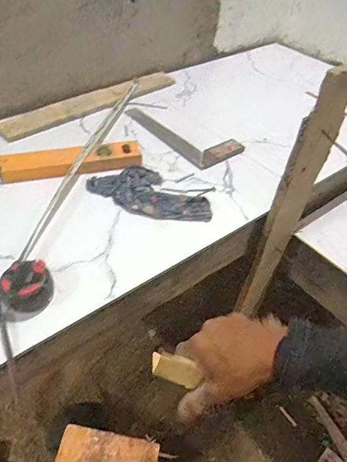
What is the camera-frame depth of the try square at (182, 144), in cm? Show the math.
Edges: (125, 112), (244, 151)
Real size parallel to the image plane ≈ 29.5 cm
Size in the image = √((244 − 125)² + (151 − 112)²) = 125 px
Focal length ≈ 360 px
Distance = focal length × real size ÷ size in the image = 360 × 29.5 ÷ 125 = 85.0 cm
